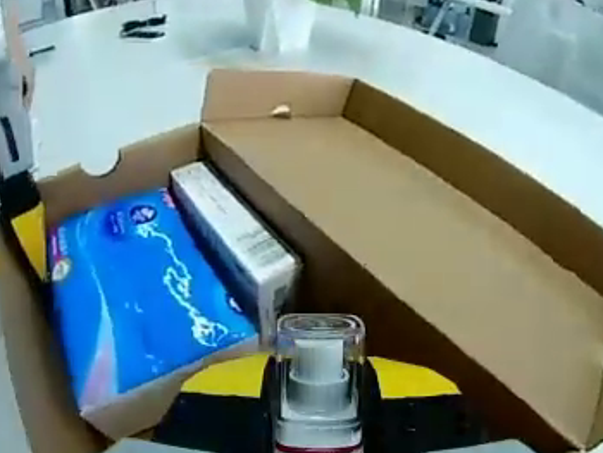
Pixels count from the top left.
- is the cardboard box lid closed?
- No, the lid is open.
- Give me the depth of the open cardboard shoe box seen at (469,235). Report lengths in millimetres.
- 211 mm
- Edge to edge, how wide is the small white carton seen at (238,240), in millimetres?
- 35 mm
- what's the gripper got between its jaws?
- a bottle with a clear cap
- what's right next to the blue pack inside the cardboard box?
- a slim white carton
